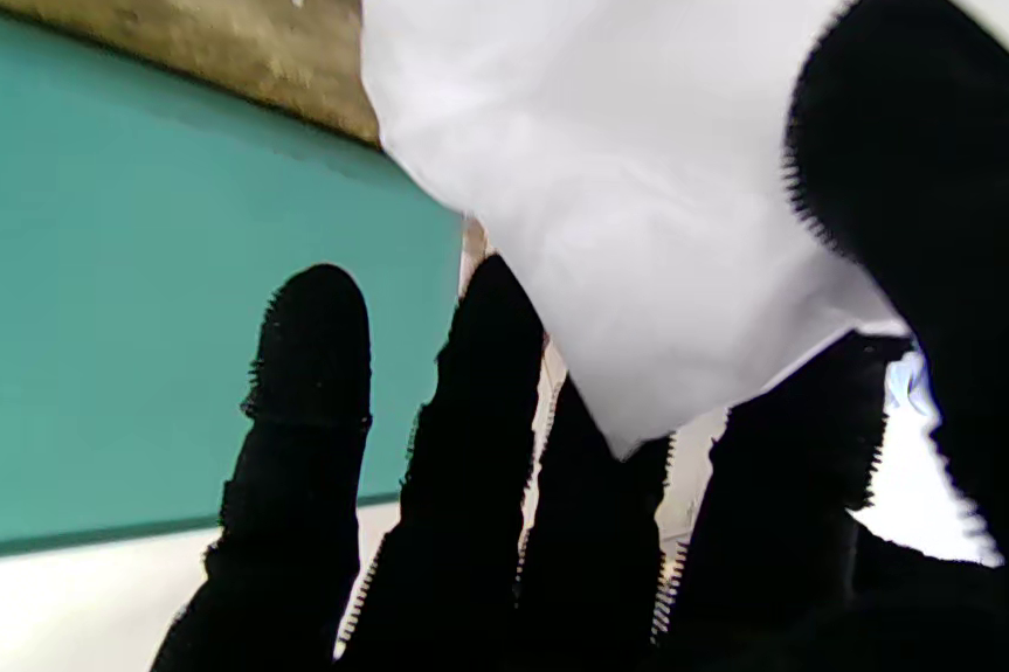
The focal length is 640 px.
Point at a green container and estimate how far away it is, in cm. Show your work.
Pixel: (85, 206)
Endpoints: (146, 67), (146, 532)
Apparent size = 532 − 67 = 465 px
Real size ≈ 14.4 cm
Distance = focal length × real size / apparent size = 640 × 14.4 / 465 = 19.8 cm
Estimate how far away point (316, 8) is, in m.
0.159
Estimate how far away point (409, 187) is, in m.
0.282
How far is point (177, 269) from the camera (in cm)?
20.5
